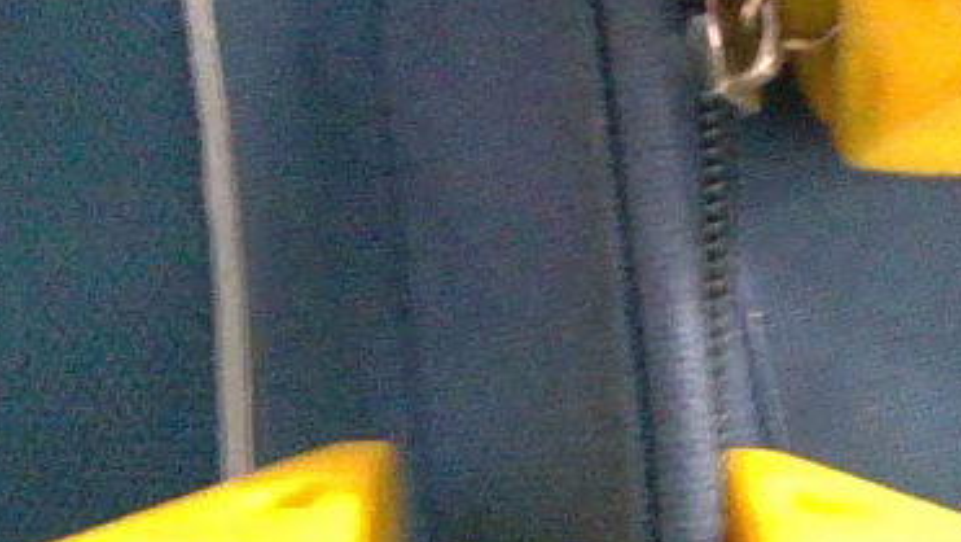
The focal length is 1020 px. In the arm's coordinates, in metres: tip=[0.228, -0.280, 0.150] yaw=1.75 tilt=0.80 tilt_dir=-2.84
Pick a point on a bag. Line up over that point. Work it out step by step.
Bag: at (231, 107)
Spot straight below the gripper: (553, 500)
Error right in the picture ≈ -0.038 m
Error up in the picture ≈ 0.041 m
Picture right, in the arm's axes = (cos(yaw), sin(yaw)) = (cos(1.75), sin(1.75)) = (-0.178, 0.984)
Picture up, in the arm's axes = (-sin(yaw), cos(yaw)) = (-0.984, -0.178)
Move = error right · picture right + error up · picture up = -0.038 · (-0.178, 0.984) + 0.041 · (-0.984, -0.178) = (-0.034, -0.045) m
Goal = tip + move = (0.228, -0.280) + (-0.034, -0.045) = (0.194, -0.325) m
Length of the move = √((-0.034)² + (-0.045)²) = 0.056 m
Lined up already (within 0.02 m)? 0.056 ≥ 0.02, so no
